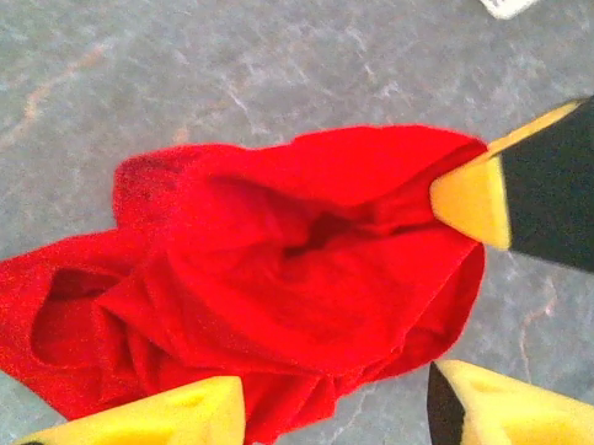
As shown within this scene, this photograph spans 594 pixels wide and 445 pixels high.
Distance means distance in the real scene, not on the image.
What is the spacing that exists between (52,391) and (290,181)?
0.22m

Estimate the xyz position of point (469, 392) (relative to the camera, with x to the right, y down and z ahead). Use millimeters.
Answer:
(28, 27, 77)

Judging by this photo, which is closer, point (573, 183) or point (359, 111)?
point (573, 183)

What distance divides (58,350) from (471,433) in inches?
11.30

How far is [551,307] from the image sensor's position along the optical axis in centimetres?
43.1

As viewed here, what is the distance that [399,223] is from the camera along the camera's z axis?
0.20 meters

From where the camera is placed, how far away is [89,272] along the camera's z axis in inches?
11.95

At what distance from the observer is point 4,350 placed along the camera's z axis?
295mm

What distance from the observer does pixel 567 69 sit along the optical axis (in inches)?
21.16

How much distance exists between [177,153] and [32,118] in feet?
0.37

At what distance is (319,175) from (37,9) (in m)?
0.36

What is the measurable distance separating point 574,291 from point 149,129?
1.350 feet

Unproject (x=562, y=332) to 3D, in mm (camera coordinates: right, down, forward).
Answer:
(242, 100, 426)

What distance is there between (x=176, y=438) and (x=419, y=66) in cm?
48.0

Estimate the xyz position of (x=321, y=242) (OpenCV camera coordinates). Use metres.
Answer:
(0.011, 0.009, 0.210)

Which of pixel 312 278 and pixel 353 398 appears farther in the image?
pixel 353 398

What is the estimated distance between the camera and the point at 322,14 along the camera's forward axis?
0.48 metres

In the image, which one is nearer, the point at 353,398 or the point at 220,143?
the point at 353,398

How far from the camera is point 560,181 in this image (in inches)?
6.13

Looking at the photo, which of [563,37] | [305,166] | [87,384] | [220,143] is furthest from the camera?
[563,37]

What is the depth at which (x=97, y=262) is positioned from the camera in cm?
31.2

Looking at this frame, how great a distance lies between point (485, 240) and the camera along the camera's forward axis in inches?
6.91

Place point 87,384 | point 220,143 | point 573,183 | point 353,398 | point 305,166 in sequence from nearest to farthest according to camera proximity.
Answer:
1. point 573,183
2. point 305,166
3. point 87,384
4. point 353,398
5. point 220,143
